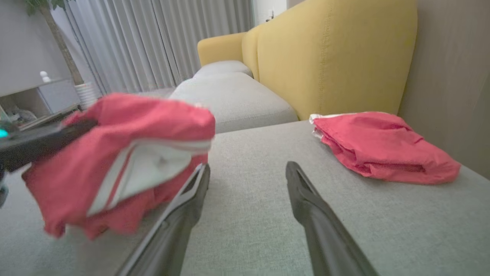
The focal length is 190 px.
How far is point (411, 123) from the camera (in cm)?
59.5
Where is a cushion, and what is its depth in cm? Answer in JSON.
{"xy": [245, 105], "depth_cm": 68.5}
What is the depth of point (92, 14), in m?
2.921
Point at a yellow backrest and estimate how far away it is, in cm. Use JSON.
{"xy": [335, 44], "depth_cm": 50.6}
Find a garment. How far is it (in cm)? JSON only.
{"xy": [120, 171], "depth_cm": 16.8}
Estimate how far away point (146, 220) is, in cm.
22.8
